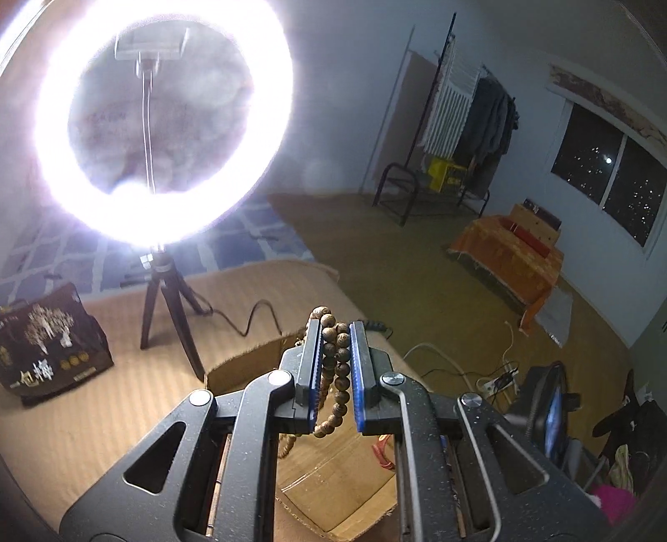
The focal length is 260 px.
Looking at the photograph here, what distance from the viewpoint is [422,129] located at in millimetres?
1547

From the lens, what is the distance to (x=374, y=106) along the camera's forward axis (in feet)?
5.496

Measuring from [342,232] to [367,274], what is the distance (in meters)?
0.389

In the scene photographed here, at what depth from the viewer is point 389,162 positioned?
2.111 meters

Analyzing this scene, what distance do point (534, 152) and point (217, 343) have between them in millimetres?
3003

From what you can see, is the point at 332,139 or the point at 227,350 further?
the point at 332,139

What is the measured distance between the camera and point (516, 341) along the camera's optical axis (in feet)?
3.404

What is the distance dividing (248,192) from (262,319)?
264 mm

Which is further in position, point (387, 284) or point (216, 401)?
point (387, 284)

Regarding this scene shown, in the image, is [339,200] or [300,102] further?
[339,200]

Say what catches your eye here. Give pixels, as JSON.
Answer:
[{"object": "glaring ring light", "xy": [163, 125]}, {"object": "wooden bead strand", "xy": [337, 367]}]

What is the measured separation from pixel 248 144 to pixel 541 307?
156.3cm

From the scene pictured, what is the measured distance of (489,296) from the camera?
4.346 ft

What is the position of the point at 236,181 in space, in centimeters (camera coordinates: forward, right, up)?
(22.5, -9.4, 7.8)

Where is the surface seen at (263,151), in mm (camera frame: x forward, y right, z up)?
(215, -65, 103)

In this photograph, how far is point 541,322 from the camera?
1234 mm

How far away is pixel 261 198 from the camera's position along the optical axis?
875 millimetres

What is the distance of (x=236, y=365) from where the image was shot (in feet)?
0.982
